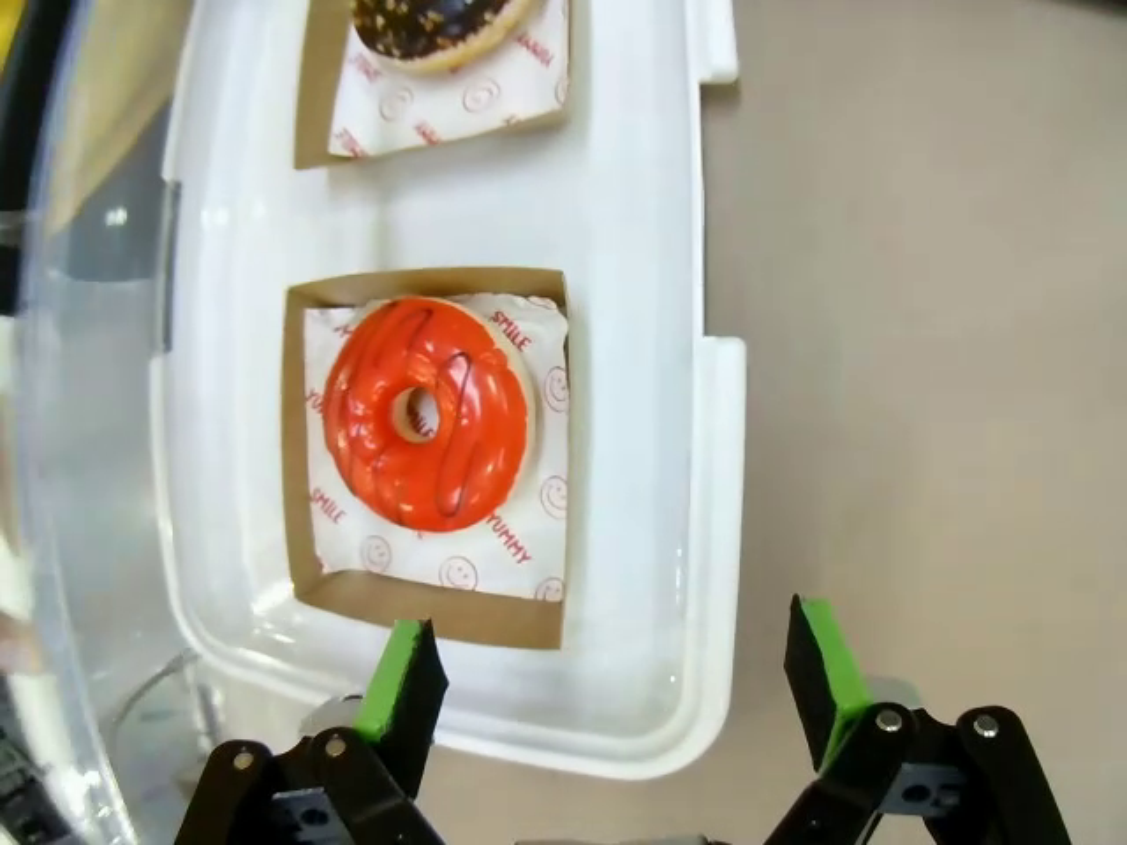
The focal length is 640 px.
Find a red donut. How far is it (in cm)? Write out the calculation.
Location: (441, 483)
Edges: (380, 513), (477, 318)
Size in pixels = √((477 - 380)² + (513 - 318)²) = 218 px
Physical size ≈ 8.6 cm
Depth = focal length · physical size / size in pixels = 640 · 8.6 / 218 = 25.2 cm
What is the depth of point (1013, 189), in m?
0.199
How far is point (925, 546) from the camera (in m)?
0.222
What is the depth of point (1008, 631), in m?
0.212
